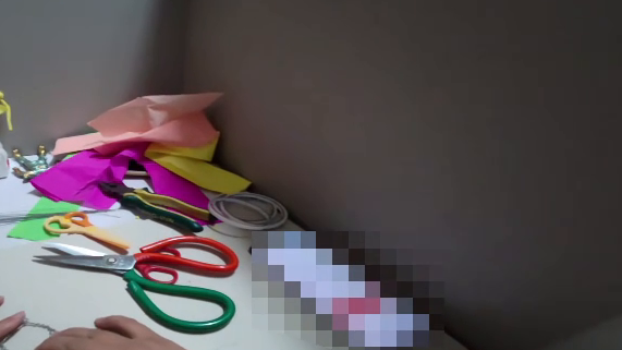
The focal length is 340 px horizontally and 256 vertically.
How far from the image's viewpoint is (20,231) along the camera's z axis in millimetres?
319

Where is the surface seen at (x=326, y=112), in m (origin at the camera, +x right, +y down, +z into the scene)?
(0.020, -0.138, 0.649)

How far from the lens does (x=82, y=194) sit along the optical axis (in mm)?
420

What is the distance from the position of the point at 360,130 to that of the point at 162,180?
0.326m

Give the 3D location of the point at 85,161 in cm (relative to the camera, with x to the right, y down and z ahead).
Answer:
(-32.9, -3.2, 45.9)

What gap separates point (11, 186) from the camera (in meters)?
0.390

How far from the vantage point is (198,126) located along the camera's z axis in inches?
20.91

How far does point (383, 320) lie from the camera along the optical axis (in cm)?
37.6

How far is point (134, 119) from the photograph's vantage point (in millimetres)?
486

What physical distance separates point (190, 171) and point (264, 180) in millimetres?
113

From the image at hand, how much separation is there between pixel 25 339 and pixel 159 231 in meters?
0.207

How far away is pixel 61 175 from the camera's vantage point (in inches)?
16.51

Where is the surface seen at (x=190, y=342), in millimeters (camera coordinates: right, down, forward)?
(-92, 193, 279)

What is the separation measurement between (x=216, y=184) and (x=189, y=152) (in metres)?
0.085

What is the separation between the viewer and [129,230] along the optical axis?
371 mm

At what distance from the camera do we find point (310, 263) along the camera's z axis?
0.400m
